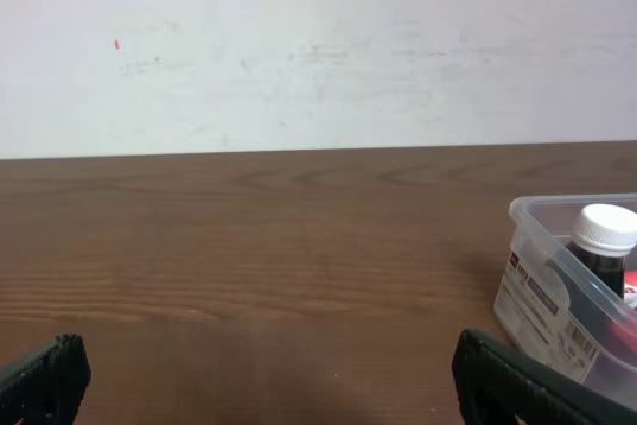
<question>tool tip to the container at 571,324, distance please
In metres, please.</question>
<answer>The container at 571,324 is 0.23 m away.</answer>
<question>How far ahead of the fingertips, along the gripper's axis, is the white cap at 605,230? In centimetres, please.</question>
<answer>Estimated 13 cm.</answer>
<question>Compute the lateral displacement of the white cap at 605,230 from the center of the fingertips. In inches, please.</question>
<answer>For the white cap at 605,230: 8 in right.</answer>
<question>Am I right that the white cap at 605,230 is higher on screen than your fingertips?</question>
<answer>Yes.</answer>
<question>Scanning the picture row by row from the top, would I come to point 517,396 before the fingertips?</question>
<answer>No.</answer>
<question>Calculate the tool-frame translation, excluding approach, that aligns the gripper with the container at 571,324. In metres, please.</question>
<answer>Shift 0.19 m right and 0.09 m down.</answer>
